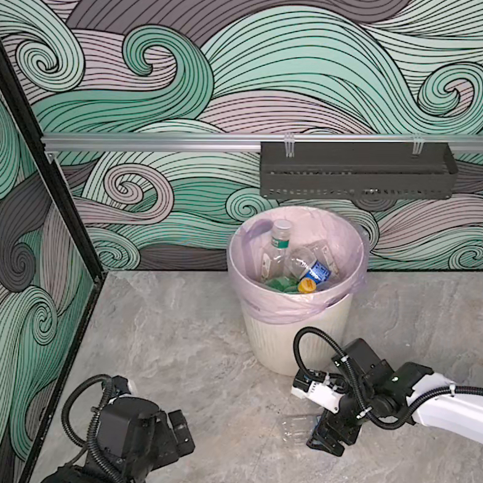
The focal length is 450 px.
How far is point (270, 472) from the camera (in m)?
0.883
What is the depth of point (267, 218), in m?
0.950
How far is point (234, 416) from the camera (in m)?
0.964
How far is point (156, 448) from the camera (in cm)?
64.0
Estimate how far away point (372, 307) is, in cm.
116.0
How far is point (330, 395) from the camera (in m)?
0.778
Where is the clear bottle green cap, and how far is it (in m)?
(278, 265), 0.971 m
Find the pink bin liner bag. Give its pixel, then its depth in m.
(252, 235), 0.941 m
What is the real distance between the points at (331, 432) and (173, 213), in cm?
69.7
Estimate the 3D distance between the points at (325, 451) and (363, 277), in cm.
33.0
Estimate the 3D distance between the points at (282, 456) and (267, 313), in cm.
29.7
